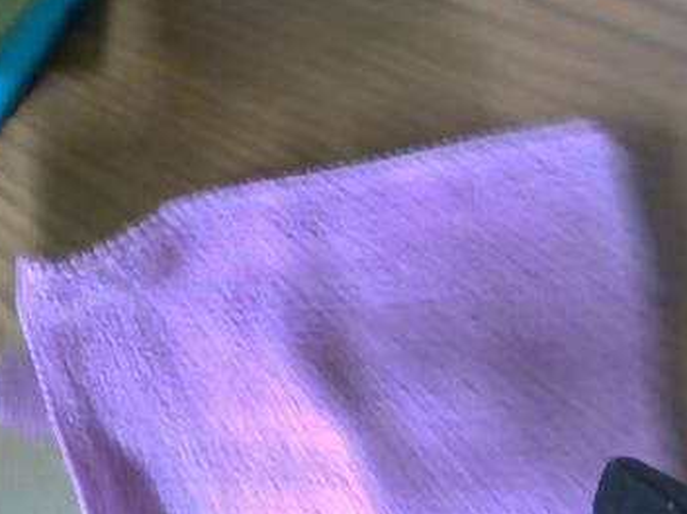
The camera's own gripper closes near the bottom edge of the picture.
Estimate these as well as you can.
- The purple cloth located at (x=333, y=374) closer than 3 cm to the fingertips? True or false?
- False
